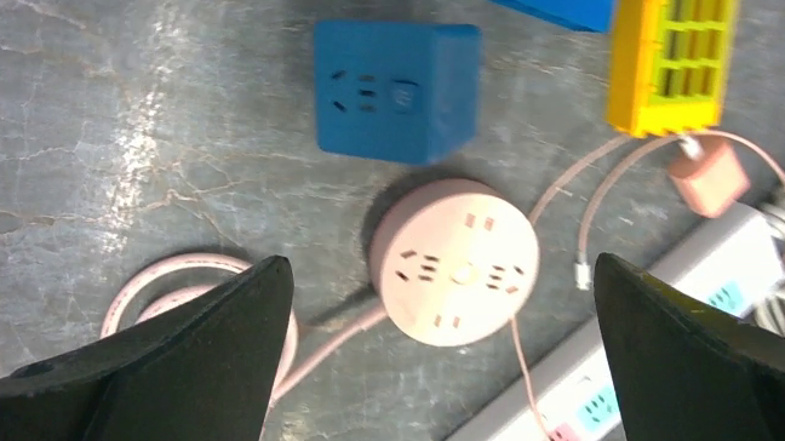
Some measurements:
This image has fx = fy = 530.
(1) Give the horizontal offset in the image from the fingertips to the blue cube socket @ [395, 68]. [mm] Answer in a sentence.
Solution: For the fingers to line up with the blue cube socket @ [395, 68], the hand should shift 19 mm to the left.
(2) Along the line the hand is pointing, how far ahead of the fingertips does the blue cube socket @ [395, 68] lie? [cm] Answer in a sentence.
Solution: In the gripper's forward direction, the gap from the tips to the blue cube socket @ [395, 68] measures 10.0 cm.
